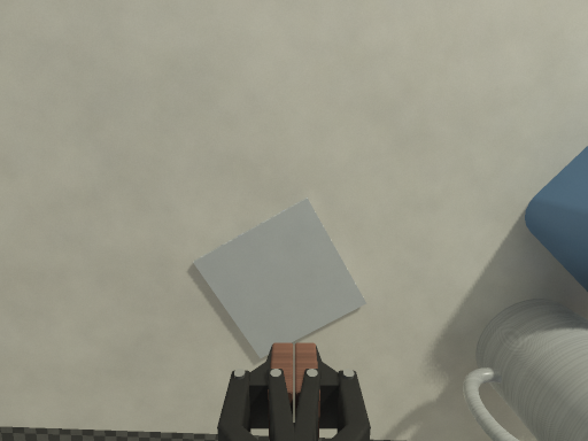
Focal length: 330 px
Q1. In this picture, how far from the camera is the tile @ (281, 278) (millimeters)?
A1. 243

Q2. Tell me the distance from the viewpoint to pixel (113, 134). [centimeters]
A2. 21.6

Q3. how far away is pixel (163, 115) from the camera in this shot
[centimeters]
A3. 21.4

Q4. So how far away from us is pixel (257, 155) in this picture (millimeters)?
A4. 224

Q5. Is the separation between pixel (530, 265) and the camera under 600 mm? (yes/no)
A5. Yes.

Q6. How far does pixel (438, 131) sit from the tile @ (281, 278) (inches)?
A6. 6.0

